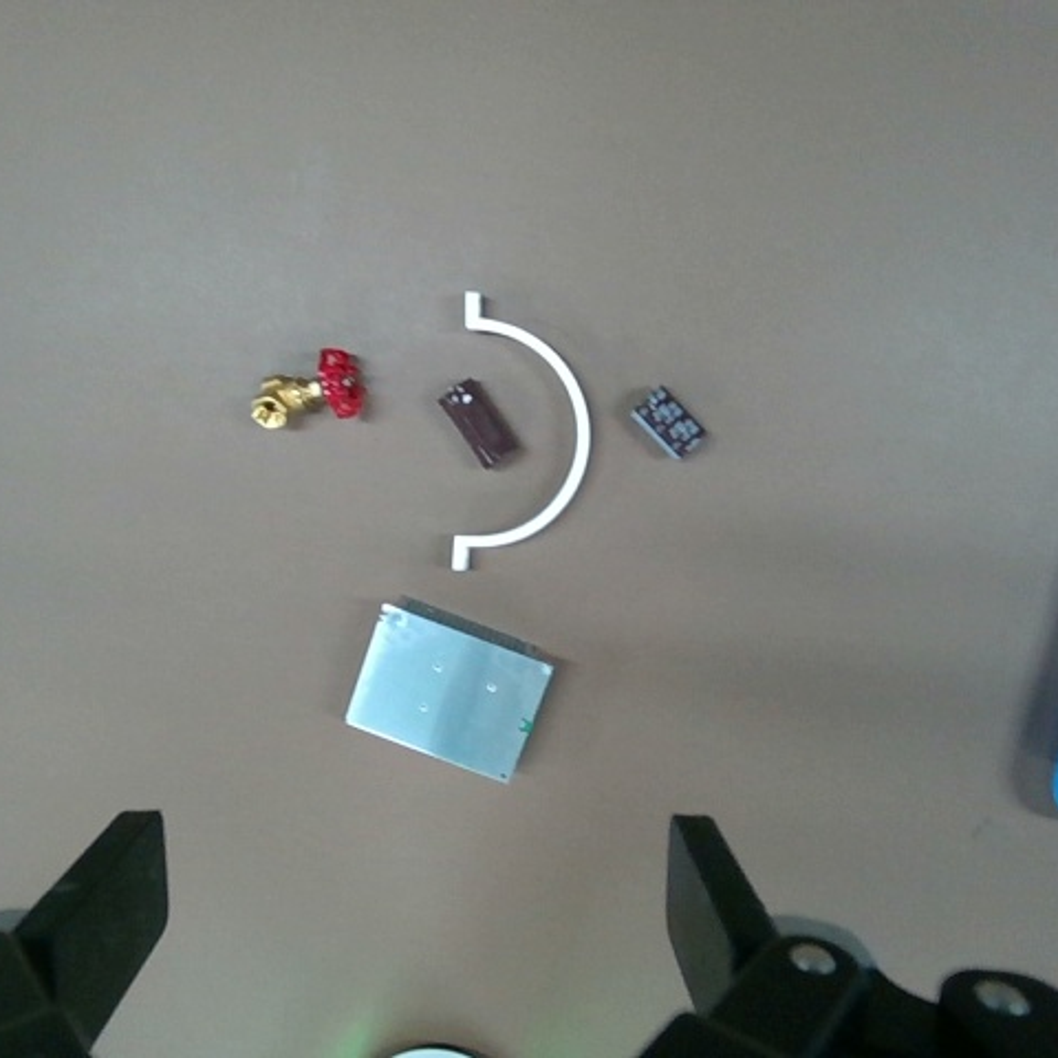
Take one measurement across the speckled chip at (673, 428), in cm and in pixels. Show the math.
Actual size ≈ 4.7 cm
Edges: (646, 401), (695, 449)
Size in the image = sqrt((695 - 646)^2 + (449 - 401)^2) = 69 px
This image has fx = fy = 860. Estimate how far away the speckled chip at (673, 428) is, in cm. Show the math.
Depth = focal length * actual size / size in the image = 860 * 4.7 / 69 = 58.6 cm
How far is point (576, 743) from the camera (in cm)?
65.6
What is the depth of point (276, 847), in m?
0.70
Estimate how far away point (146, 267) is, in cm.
63.2
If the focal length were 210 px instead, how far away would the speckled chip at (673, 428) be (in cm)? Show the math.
Depth = focal length * actual size / size in the image = 210 * 4.7 / 69 = 14.3 cm
